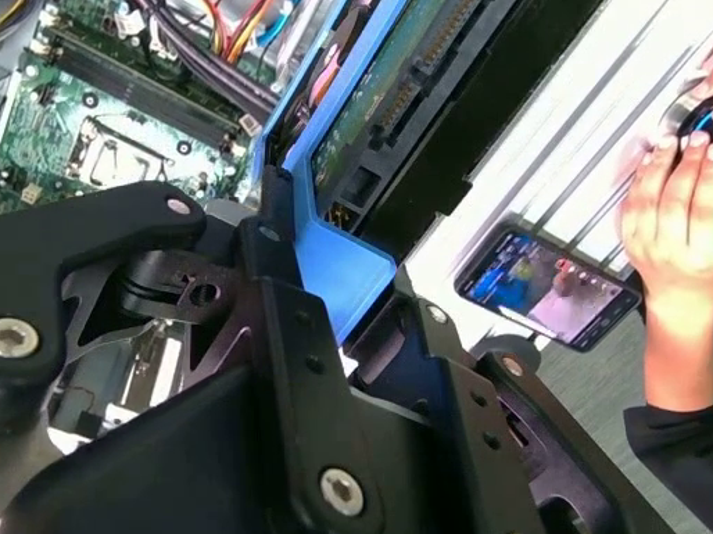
- the phone at <520, 276> distance from viewpoint: 48.2 cm
- the phone at <520, 276> width across: 7.9 cm
